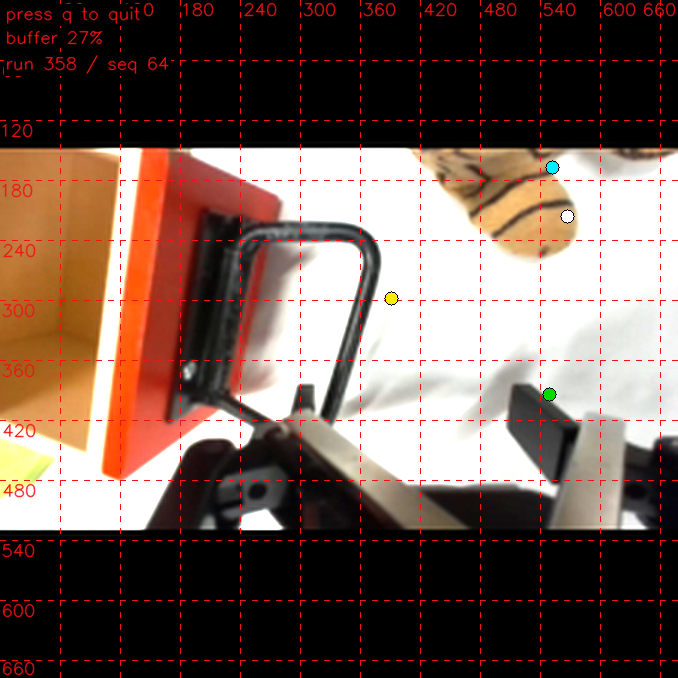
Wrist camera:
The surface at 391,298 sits 0.184 m from the camera.
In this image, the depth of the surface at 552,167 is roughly 0.157 m.
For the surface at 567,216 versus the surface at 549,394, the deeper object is the surface at 549,394.
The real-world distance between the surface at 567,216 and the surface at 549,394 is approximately 0.082 m.
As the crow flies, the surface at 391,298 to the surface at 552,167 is 0.088 m.
